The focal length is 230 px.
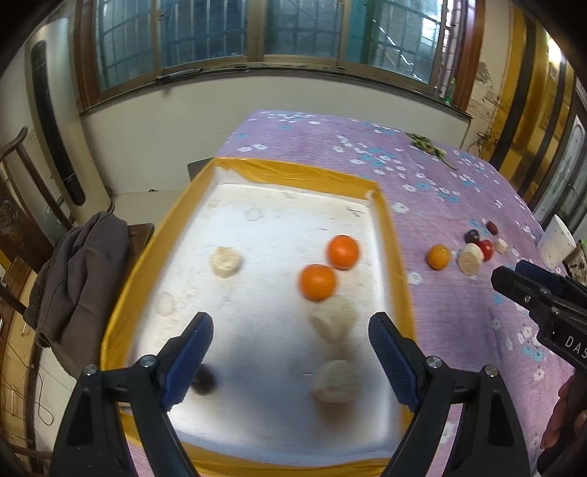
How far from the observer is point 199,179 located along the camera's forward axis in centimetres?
24.8

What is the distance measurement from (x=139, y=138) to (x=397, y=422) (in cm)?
176.4

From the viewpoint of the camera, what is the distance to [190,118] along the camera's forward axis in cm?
109.0

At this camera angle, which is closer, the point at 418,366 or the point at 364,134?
the point at 418,366

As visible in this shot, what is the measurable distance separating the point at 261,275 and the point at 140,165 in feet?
5.51

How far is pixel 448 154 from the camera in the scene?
1.688 feet

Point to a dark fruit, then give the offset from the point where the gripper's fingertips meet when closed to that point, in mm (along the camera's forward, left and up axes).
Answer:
(203,379), offset (17, 67, -65)

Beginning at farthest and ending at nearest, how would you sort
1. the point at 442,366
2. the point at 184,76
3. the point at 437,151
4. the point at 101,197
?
the point at 101,197, the point at 184,76, the point at 437,151, the point at 442,366

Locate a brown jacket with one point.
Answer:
[80,272]

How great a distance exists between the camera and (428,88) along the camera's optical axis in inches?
36.38

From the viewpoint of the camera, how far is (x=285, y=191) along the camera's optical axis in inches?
11.88

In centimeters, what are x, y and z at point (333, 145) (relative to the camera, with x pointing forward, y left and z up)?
(42.2, -9.0, 22.0)

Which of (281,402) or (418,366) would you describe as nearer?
(418,366)

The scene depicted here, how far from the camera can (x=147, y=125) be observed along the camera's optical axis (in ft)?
3.55

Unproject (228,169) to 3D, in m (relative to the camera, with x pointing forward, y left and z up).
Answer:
(0.286, 0.083, 0.113)

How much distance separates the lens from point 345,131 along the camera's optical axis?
19.39 inches

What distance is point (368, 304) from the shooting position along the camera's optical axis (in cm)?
20.6

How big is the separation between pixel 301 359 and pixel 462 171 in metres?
0.63

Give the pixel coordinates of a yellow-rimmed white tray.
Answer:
(388,236)

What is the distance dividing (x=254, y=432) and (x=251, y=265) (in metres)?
0.15
